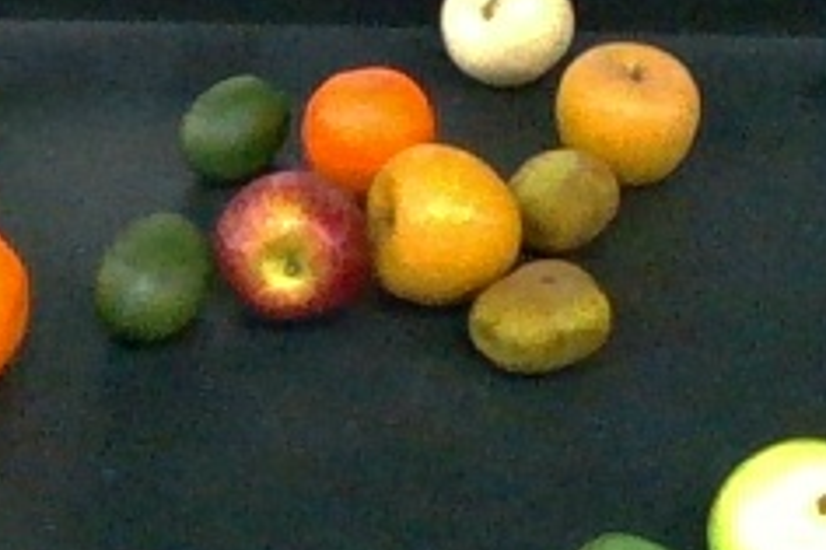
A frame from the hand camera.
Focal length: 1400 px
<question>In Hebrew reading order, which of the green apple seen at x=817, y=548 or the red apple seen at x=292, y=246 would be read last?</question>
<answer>the red apple</answer>
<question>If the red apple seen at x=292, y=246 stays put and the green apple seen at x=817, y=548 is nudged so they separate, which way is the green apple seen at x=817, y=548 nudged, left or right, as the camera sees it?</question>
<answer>right</answer>
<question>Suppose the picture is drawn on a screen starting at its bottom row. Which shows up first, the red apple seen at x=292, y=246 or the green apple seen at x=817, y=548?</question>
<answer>the green apple</answer>
